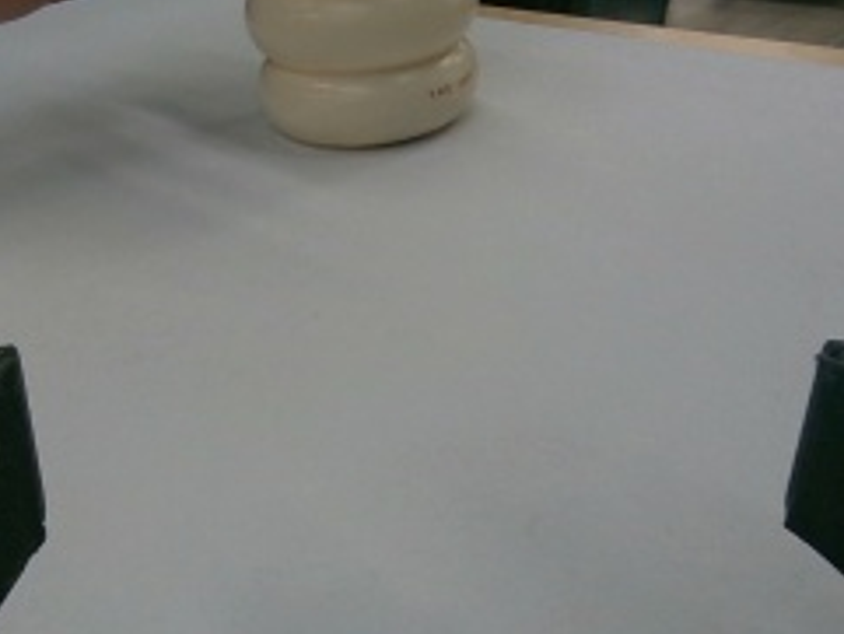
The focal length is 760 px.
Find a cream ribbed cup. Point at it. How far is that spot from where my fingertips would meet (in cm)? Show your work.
Where the fingertips would meet: at (419, 429), depth ≈ 11.2 cm
Cream ribbed cup: at (362, 54), depth ≈ 30.9 cm
Forward = object depth − fingertip depth = 30.9 − 11.2 = 19.7 cm
Right of the fingertips ≈ -0.8 cm
Down from the fingertips ≈ -14.1 cm
Distance = √(forward² + right² + down²) = √(19.7² + (-0.8)² + (-14.1)²) = 24.2 cm
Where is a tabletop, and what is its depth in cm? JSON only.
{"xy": [407, 492], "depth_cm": 17.6}
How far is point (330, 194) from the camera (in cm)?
30.6
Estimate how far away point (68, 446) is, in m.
0.20
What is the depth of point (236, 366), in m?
0.22
